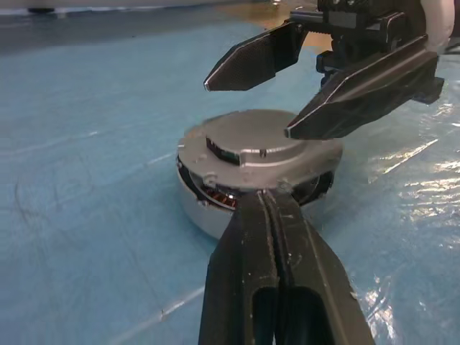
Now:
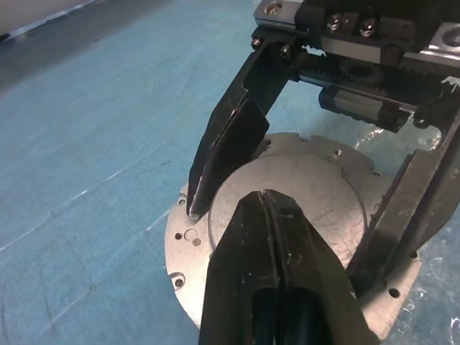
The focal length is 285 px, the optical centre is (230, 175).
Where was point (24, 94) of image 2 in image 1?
[58, 56]
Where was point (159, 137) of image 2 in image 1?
[169, 112]
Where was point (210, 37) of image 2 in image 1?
hidden
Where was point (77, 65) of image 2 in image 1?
[110, 48]
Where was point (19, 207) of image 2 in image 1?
[41, 128]
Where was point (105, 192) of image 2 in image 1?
[118, 135]
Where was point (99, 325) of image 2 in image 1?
[96, 210]
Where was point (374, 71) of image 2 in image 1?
moved
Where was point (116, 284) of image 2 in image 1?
[115, 189]
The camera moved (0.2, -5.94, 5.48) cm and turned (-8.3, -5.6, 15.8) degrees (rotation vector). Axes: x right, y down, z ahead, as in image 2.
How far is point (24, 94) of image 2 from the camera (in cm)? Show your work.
Same point in image 1: (58, 56)
Lens distortion: too large to triangulate
Depth by eye ≈ 34.1 cm
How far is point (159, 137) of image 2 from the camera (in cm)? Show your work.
Same point in image 1: (169, 112)
Lens distortion: small
Without the rotation = (169, 112) rotated by (8.3, 5.6, -15.8) degrees = (175, 85)
Shift in y = 85 - 137 = -52 px
Pixels from centre = 85 - 175 = -90 px
Depth = (focal length * move down - pixels from centre * move ahead) / shift = (285 * (-5.94) - (-90) * 5.48) / (-52) = (-1692.9 - (-493.2)) / (-52) = -1199.7 / (-52) = 23.1 cm
